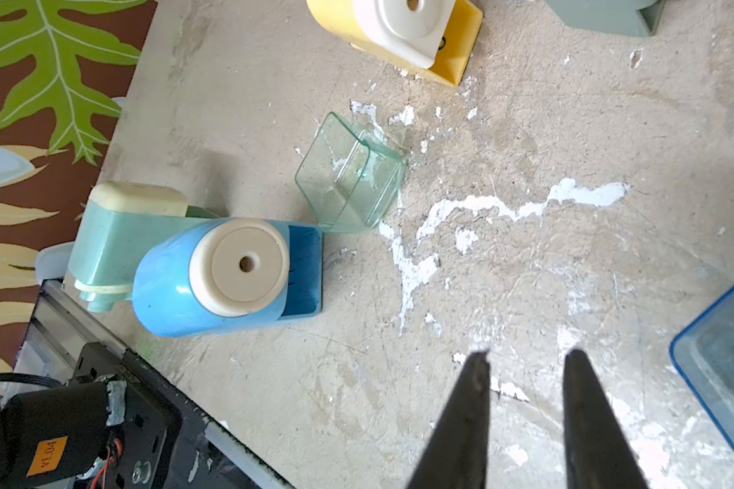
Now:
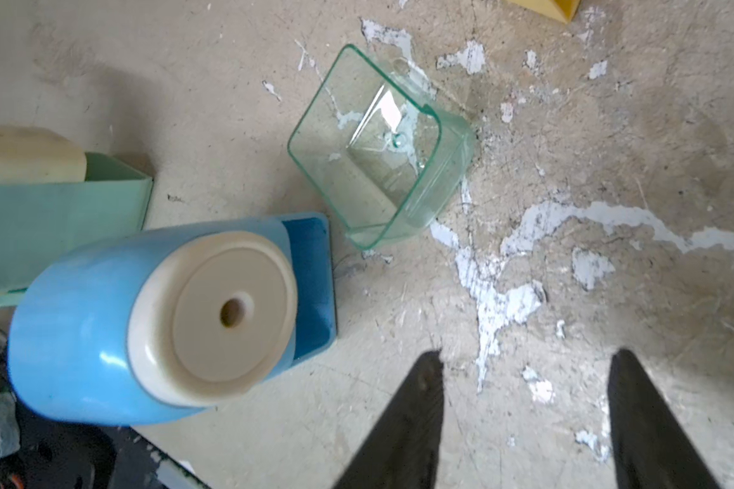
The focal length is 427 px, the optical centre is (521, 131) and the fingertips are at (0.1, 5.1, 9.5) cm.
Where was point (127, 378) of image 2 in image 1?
[190, 297]
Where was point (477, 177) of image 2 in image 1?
[406, 190]
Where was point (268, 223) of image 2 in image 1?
[278, 223]
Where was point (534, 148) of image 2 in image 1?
[437, 167]
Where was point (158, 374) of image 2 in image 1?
[206, 293]
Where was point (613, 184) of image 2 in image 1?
[478, 182]
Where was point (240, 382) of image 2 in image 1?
[251, 304]
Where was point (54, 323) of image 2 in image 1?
[154, 274]
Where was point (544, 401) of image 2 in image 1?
[436, 336]
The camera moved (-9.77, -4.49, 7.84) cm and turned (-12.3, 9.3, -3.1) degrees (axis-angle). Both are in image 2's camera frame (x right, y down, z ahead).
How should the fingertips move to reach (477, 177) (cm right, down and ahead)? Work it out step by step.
Same point in image 1: (406, 190)
Lens distortion: small
Without the rotation = (406, 190) rotated by (12.3, -9.3, 3.1) degrees = (327, 90)
Disparity in x = 327 - 477 = -150 px
Pixels from centre = 327 - 521 = -194 px
Depth = (focal length * move right - pixels from centre * move ahead) / disparity = (427 * (-9.77) - (-194) * 7.84) / (-150) = (-4171.79 - (-1520.96)) / (-150) = -2650.83 / (-150) = 17.7 cm
Right of the camera = (x - centre x) * depth / focal length = (477 - 521) * 17.7 / 427 = -1.8 cm
Down from the camera = (y - centre y) * depth / focal length = (177 - 131) * 17.7 / 427 = 1.9 cm
From the fingertips = (right, down, depth) - fingertips = (-1.8, 1.9, 17.7) - (0.1, 5.1, 9.5) = (-1.9, -3.2, 8.2) cm
Would the fingertips close on that exact spot? no
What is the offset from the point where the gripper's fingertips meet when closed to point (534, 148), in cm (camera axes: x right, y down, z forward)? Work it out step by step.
Same point in image 1: (437, 167)
Lens distortion: small
Without the rotation = (437, 167) rotated by (12.3, -9.3, 3.1) degrees = (362, 67)
Disparity in x = 362 - 534 = -172 px
Pixels from centre = 362 - 521 = -159 px
Depth = (focal length * move right - pixels from centre * move ahead) / disparity = (427 * (-9.77) - (-159) * 7.84) / (-172) = (-4171.79 - (-1246.56)) / (-172) = -2925.23 / (-172) = 17.0 cm
Right of the camera = (x - centre x) * depth / focal length = (534 - 521) * 17.0 / 427 = 0.5 cm
Down from the camera = (y - centre y) * depth / focal length = (148 - 131) * 17.0 / 427 = 0.7 cm
From the fingertips = (right, down, depth) - fingertips = (0.5, 0.7, 17.0) - (0.1, 5.1, 9.5) = (0.4, -4.4, 7.5) cm
Would the fingertips close on that exact spot? no
